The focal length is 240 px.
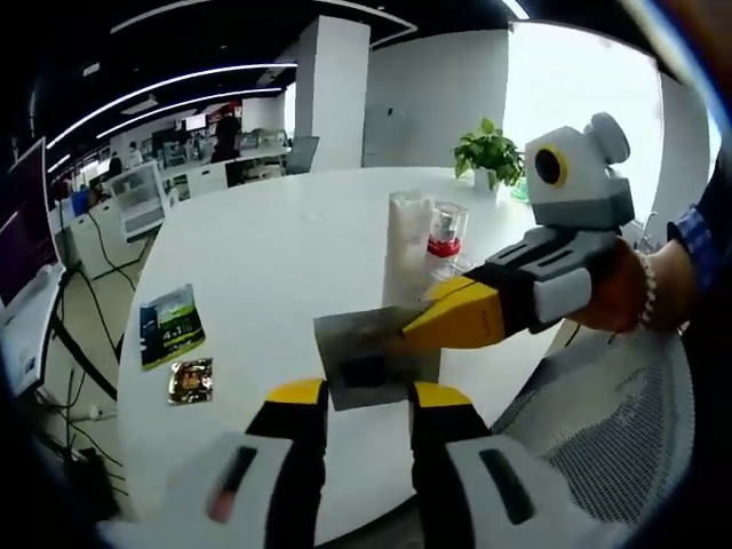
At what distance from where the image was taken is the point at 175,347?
0.793 ft

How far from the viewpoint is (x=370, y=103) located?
129.80 inches

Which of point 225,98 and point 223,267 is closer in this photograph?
point 223,267

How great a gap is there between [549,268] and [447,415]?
82 millimetres

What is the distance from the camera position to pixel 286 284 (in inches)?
14.94

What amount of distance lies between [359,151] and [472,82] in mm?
1738

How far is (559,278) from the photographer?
85mm

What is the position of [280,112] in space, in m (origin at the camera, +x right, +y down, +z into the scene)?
(-2.060, -3.728, 4.360)

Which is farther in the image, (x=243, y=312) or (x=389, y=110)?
(x=389, y=110)

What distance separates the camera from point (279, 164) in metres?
2.97

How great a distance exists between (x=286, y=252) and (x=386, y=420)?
0.37 metres

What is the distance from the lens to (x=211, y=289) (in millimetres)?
349

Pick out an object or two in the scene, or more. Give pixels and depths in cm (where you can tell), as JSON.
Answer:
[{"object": "round white table", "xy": [263, 252], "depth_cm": 45.8}, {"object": "white tube", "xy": [408, 246], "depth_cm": 21.6}, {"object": "grey mesh chair", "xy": [606, 423]}, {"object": "green packet", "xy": [172, 326], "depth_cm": 26.8}, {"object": "flat dark grey packet", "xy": [366, 349], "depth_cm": 11.6}, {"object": "potted plant", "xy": [490, 151], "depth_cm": 89.5}]

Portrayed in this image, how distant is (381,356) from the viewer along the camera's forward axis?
11.7 cm

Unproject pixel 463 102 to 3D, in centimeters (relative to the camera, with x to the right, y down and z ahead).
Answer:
(109.3, -201.7, 213.7)

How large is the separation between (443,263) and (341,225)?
1.263 feet

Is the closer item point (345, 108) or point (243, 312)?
point (243, 312)

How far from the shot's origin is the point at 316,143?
189.6 cm
